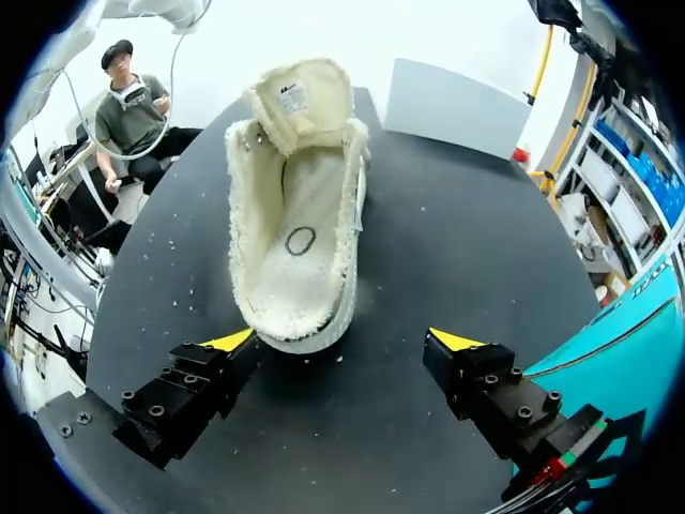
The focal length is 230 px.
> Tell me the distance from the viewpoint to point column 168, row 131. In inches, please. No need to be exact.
33 in.
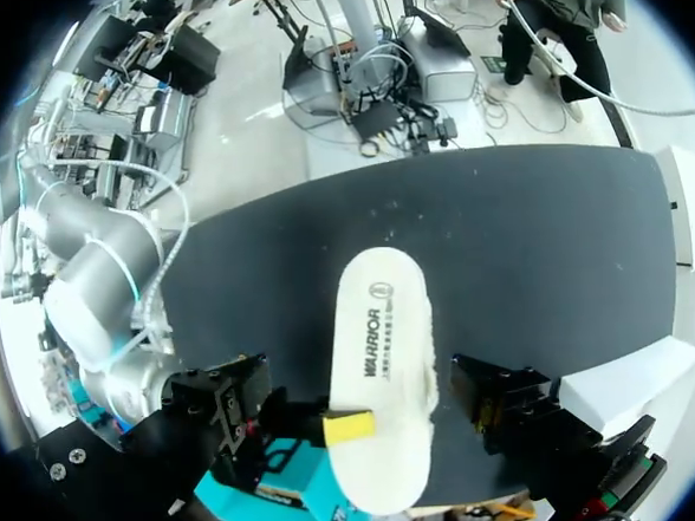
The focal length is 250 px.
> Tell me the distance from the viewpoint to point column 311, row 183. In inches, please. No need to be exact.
14 in.
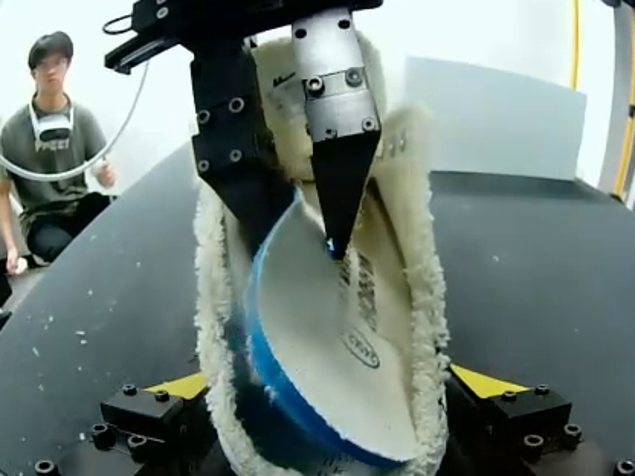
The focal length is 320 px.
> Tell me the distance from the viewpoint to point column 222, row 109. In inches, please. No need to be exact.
4 in.
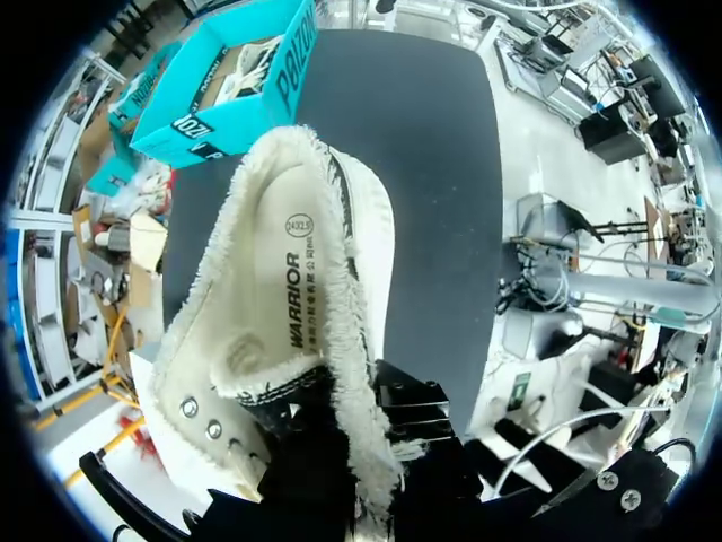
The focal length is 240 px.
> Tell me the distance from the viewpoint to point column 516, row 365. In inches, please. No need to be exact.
48 in.
